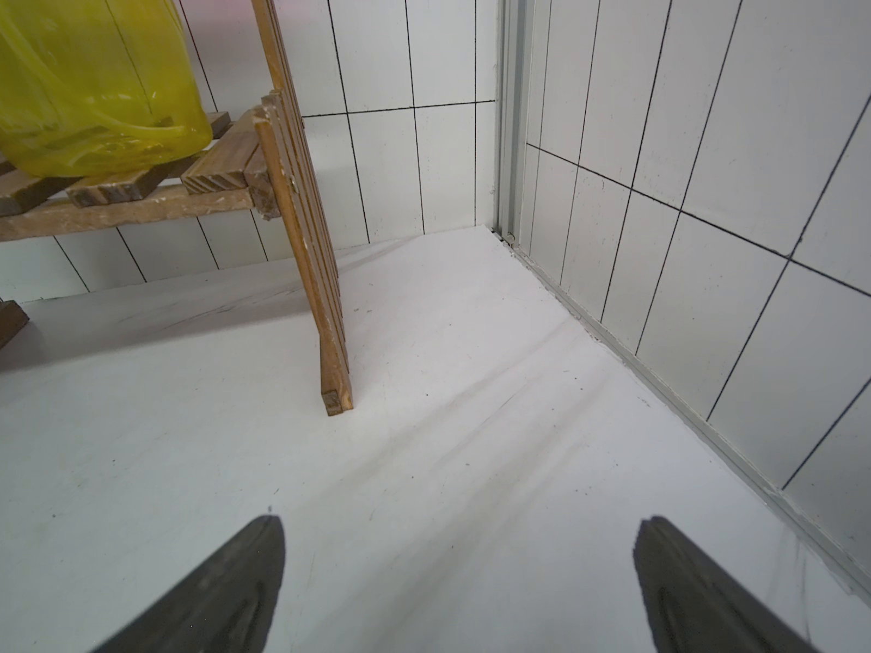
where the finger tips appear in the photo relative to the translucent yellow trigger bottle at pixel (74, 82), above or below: Below.
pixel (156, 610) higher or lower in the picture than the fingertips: Lower.
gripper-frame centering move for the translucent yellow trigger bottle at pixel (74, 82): Left by 16 cm and up by 10 cm.
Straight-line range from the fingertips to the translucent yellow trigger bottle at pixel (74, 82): 22 cm.
